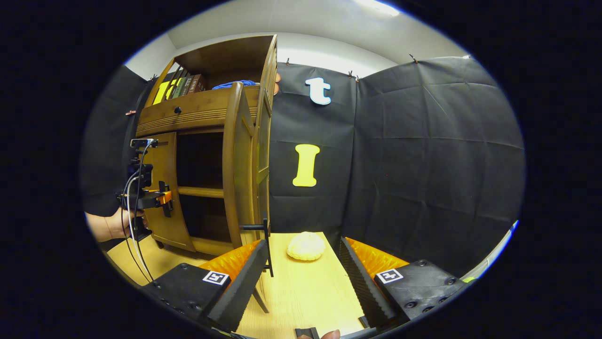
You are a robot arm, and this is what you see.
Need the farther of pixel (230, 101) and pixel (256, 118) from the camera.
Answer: pixel (256, 118)
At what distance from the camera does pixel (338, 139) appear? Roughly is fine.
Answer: approximately 1.05 m
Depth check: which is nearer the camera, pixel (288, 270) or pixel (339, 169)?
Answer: pixel (288, 270)
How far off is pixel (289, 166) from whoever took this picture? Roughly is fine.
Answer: approximately 1.01 m
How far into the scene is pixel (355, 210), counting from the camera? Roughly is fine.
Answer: approximately 1.02 m
